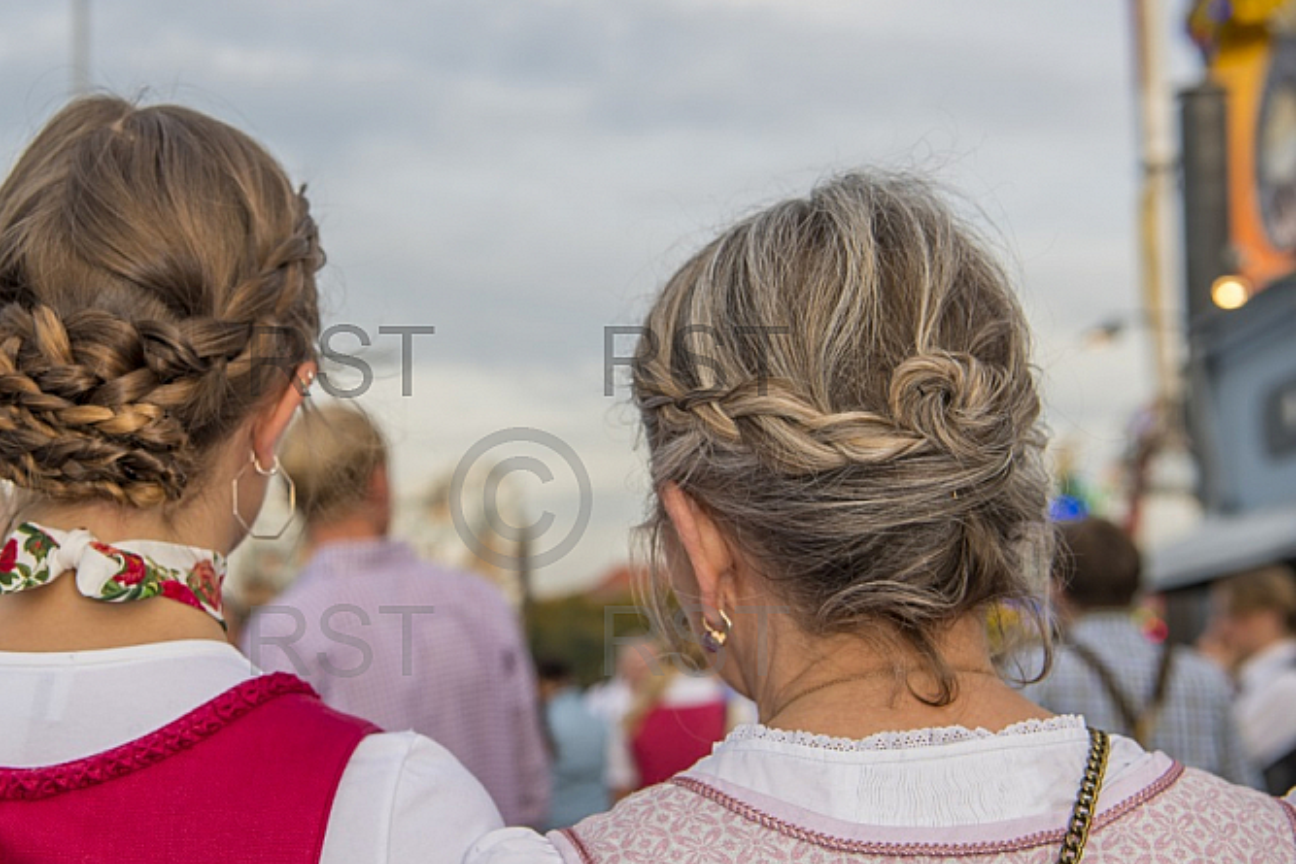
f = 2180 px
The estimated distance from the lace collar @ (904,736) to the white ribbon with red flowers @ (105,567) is 40.8 cm.
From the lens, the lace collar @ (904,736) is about 104.1 cm away.
